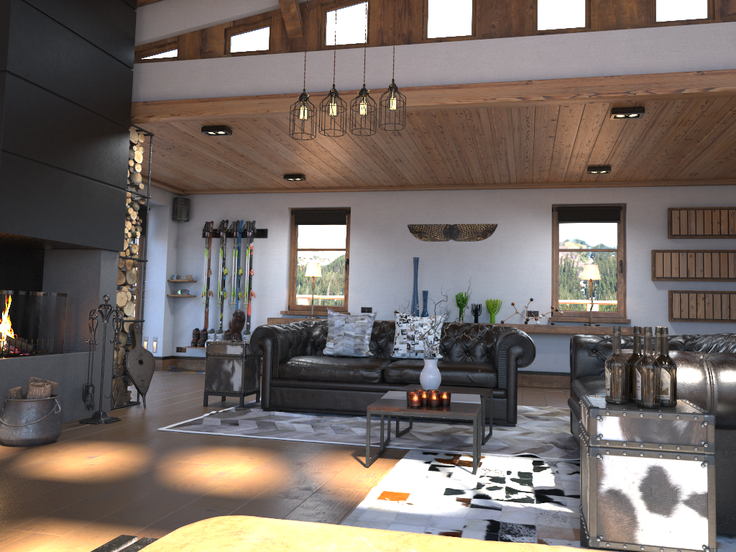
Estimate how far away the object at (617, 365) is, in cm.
237.0
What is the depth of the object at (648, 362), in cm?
228.6
